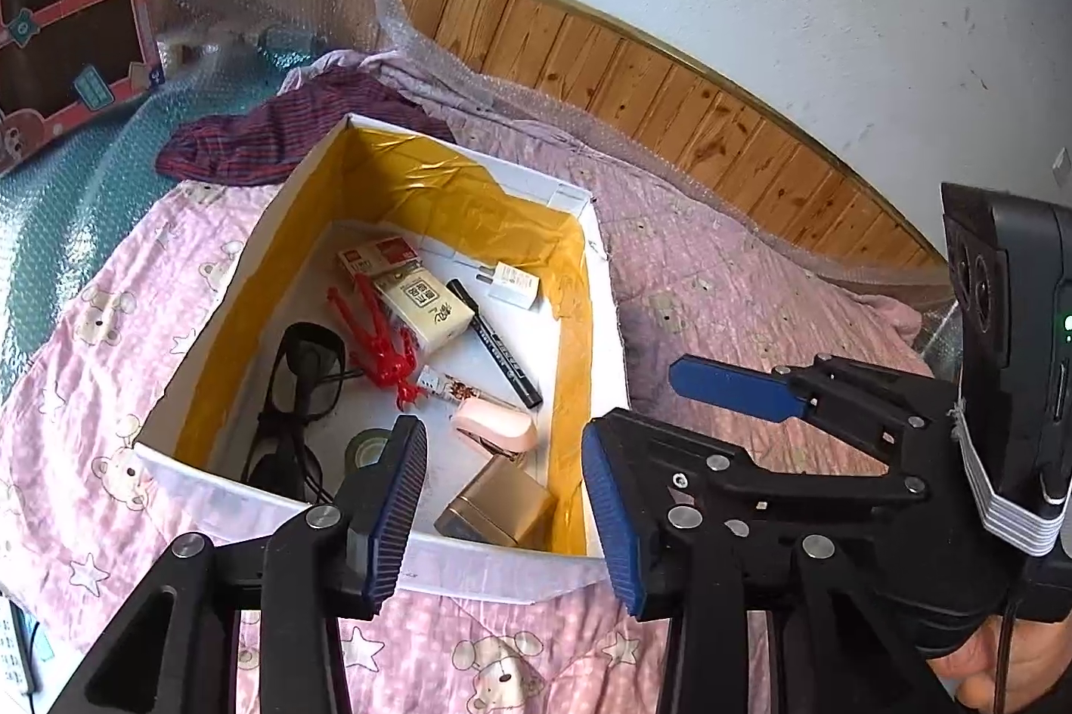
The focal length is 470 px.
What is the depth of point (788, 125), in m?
0.656
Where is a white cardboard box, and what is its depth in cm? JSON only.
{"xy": [472, 574], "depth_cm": 19.4}
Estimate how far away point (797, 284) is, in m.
0.747
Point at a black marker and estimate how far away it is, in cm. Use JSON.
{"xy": [494, 343], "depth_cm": 38.5}
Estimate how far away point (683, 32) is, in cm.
59.5
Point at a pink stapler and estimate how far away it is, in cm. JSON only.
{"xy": [494, 427], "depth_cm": 30.6}
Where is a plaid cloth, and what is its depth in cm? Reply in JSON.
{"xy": [261, 136], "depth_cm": 42.4}
